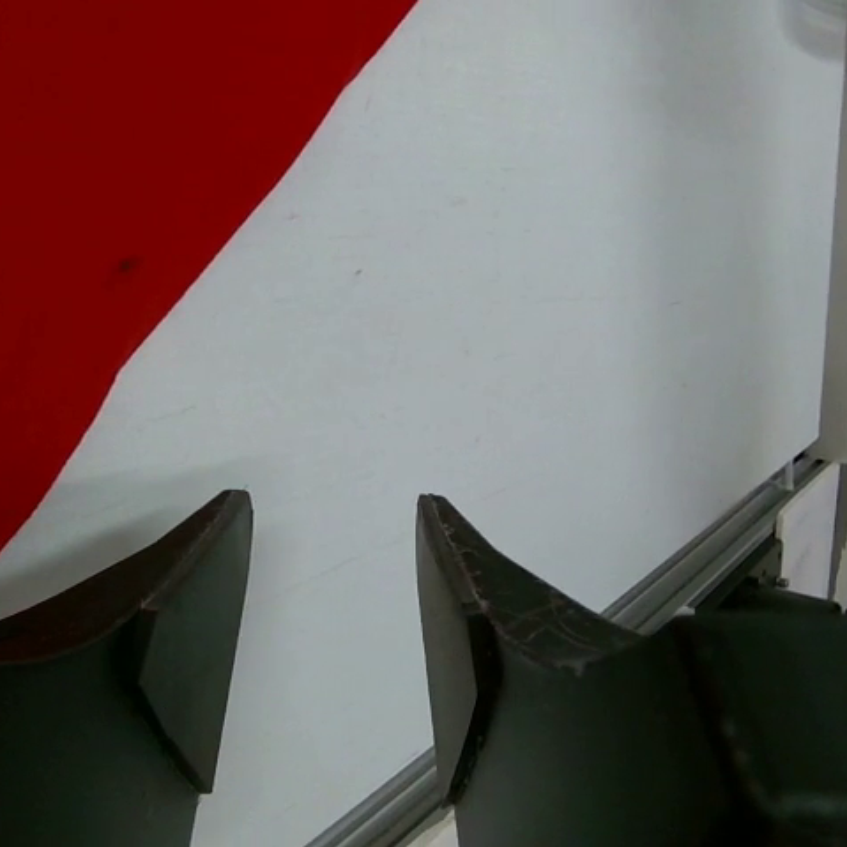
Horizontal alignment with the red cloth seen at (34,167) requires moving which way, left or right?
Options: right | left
left

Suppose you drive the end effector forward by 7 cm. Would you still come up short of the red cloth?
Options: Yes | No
No

